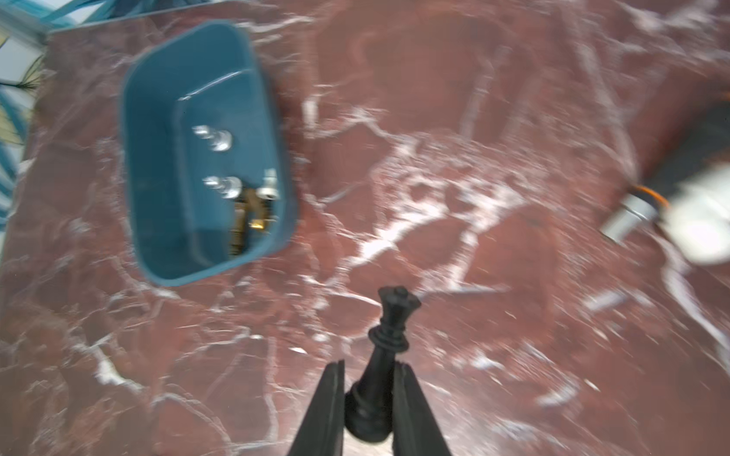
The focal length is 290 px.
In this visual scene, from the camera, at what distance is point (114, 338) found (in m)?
0.362

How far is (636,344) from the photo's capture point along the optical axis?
24.8 centimetres

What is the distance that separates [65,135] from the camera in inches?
16.61

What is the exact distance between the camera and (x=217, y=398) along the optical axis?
12.81 inches

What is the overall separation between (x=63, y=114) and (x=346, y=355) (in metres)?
0.529

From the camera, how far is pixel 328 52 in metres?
0.341

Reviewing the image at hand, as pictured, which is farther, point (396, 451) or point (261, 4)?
point (261, 4)

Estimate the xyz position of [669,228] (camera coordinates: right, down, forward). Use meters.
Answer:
(0.246, 0.000, 0.236)

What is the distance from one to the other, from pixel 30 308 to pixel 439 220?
0.544 metres

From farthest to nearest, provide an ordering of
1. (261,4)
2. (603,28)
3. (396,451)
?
(261,4) → (603,28) → (396,451)

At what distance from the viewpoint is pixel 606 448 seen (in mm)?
246

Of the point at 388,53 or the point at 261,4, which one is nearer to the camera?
the point at 388,53

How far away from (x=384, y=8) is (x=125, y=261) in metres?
0.431

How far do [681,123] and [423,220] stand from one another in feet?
0.787

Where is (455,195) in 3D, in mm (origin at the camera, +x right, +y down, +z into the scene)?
(90, -31, 292)

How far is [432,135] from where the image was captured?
0.303 metres

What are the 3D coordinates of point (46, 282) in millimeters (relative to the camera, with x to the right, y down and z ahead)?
(-428, 68, 397)

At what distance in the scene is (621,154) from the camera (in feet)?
0.864

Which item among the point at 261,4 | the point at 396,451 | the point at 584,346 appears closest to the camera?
the point at 396,451

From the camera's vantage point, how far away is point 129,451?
1.119 feet

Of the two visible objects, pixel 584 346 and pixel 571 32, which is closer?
pixel 584 346

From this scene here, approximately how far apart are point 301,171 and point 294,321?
0.501 feet

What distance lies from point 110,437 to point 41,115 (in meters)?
0.442
